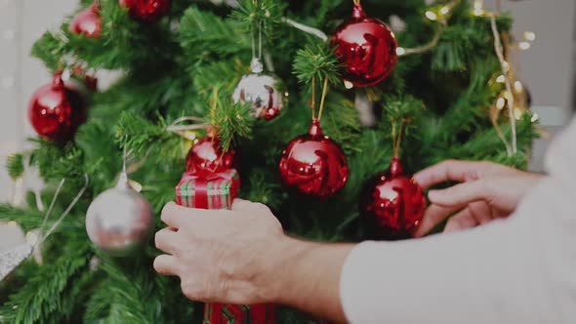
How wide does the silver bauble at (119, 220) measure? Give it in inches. 2
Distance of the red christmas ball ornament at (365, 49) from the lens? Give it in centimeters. 75
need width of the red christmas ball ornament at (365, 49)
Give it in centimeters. 6
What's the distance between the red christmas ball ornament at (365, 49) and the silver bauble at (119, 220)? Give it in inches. 11
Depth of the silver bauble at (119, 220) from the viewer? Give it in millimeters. 731
